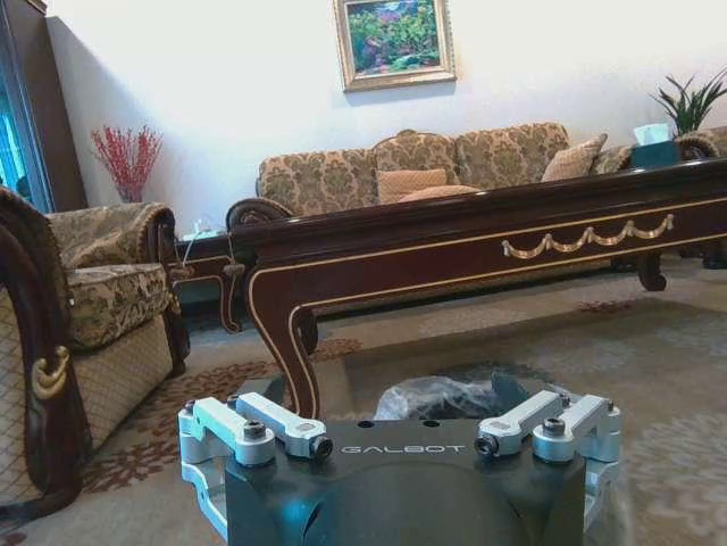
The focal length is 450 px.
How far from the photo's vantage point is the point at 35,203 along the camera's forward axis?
8.254 ft

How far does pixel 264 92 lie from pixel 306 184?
77.0cm

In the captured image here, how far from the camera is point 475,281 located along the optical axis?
1076mm

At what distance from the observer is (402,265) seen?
105.4cm

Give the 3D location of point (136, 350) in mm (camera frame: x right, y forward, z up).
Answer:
(-697, 1357, -219)

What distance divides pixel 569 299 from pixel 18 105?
10.161 ft

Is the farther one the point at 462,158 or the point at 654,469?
the point at 462,158

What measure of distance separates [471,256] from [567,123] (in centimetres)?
274.5

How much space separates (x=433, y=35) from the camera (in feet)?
10.12

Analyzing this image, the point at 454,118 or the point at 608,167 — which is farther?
the point at 454,118

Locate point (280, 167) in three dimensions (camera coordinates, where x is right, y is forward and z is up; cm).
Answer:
(-53.5, 279.4, 69.4)

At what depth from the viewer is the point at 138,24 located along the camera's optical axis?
2878 mm

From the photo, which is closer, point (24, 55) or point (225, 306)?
point (225, 306)

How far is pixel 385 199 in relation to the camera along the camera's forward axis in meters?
2.70

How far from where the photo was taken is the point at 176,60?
115.21 inches

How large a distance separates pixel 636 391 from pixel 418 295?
1296mm

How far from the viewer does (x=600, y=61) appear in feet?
10.65

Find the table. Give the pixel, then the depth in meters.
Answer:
(454, 243), 1.062 meters
